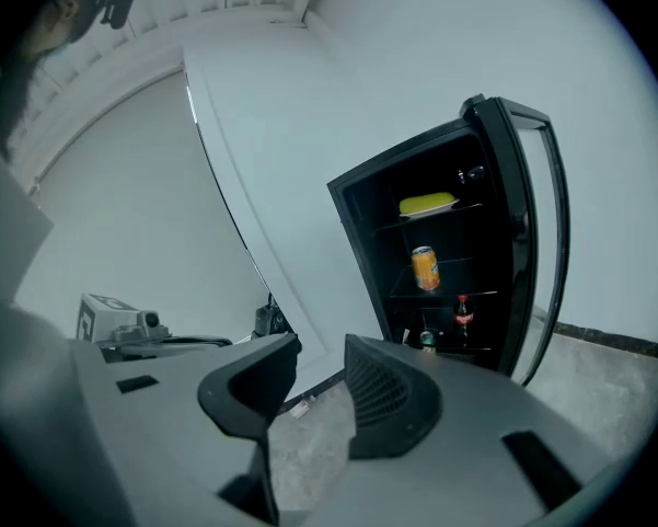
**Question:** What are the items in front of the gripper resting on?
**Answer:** Shelves inside a small fridge

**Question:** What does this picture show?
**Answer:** A dark two-jawed gripper faces an open black mini fridge holding an orange can, a cola bottle and a yellow item on a white plate, in a room with pale walls.

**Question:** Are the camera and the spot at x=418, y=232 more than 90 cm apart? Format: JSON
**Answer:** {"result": false}

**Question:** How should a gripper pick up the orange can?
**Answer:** Grip it around its sides with gentle pressure so it doesn't dent, and keep it upright.

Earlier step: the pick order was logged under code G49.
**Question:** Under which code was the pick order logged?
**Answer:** The pick order was logged under code G49.

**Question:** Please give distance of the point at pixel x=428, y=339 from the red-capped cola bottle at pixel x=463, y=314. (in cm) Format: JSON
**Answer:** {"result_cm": 25.0}

